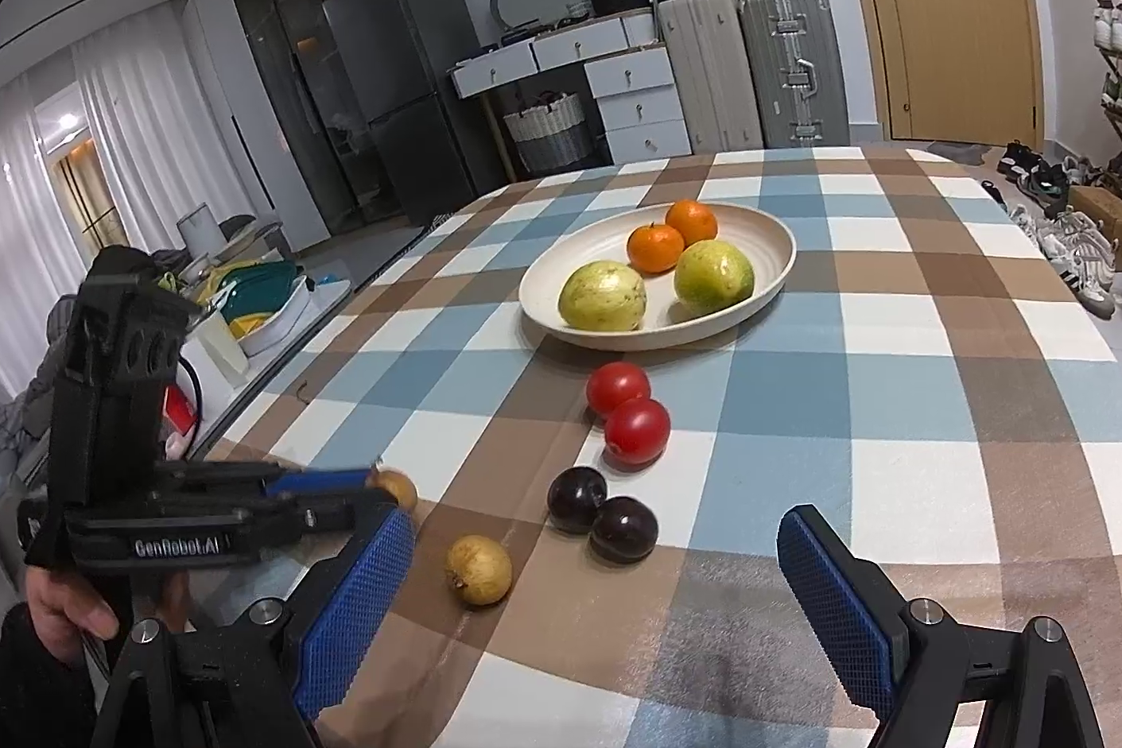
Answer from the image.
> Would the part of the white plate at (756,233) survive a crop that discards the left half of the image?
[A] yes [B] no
A
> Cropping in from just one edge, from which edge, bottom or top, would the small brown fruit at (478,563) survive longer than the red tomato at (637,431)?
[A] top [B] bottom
A
